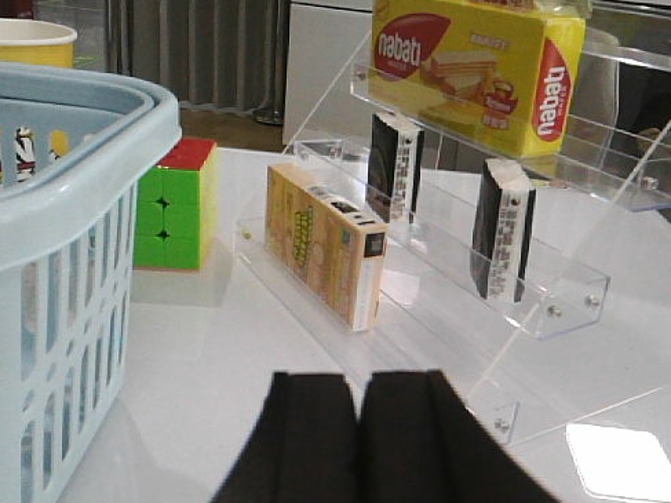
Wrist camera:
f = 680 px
Query: Is the distance from the camera to the nabati box @ (476, 62) greater than the distance to the spot at (22, 244)? Write 1 for yes and 0 for no.
Result: 1
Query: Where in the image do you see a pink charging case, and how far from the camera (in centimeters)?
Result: Not in this picture
Query: Is there a colour cube in this image? Write 1 for yes and 0 for no.
Result: 1
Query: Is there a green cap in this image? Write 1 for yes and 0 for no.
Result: 0
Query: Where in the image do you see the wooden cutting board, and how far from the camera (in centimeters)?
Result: No wooden cutting board in view
